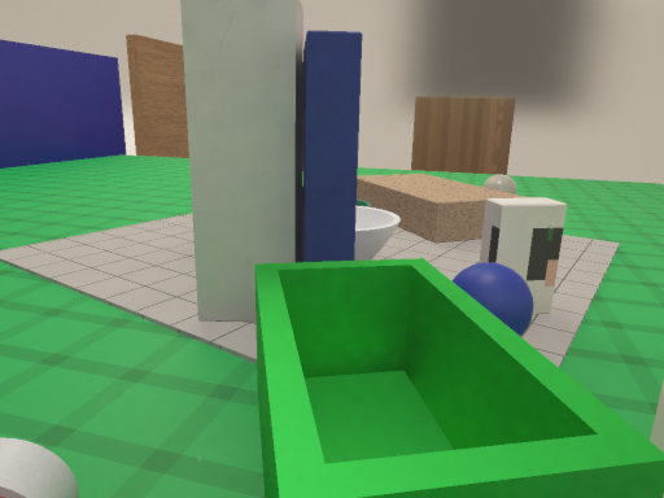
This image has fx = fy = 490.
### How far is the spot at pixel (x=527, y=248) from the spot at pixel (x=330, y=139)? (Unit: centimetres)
12.5

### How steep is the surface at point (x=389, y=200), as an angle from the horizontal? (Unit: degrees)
90

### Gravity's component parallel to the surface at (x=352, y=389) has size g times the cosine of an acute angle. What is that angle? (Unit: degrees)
90

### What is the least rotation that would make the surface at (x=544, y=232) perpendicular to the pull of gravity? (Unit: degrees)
90

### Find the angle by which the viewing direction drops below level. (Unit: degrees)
16

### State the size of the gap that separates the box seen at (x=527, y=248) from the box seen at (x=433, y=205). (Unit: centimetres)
13.4

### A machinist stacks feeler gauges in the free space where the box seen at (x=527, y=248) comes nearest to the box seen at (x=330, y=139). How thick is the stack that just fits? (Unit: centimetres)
7.7

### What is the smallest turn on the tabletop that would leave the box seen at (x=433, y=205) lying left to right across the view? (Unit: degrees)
67

